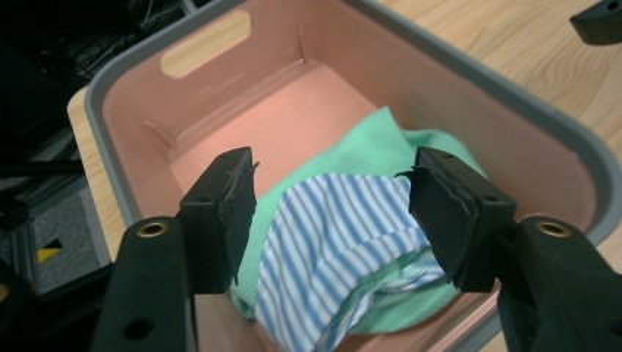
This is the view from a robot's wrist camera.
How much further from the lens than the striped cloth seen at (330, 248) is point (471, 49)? 3.6 inches
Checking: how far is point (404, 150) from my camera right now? 8.8 inches
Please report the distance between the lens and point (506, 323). 2.8 inches
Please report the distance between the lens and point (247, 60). 11.2 inches
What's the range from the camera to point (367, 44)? 9.2 inches
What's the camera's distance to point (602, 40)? 4.9 inches
